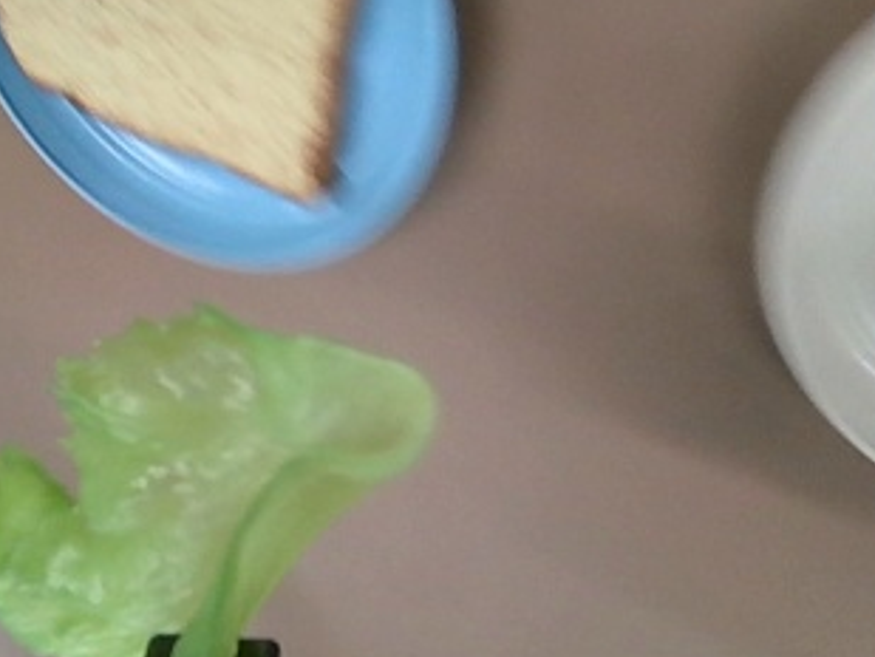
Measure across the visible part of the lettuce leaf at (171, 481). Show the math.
Real size ≈ 6.0 cm
Edge pixels: (19, 641), (309, 338)
Size in pixels = √((309 − 19)² + (641 − 338)²) = 419 px
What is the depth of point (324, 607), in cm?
60.1
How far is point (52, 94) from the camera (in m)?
0.433
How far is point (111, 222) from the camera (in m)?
0.499
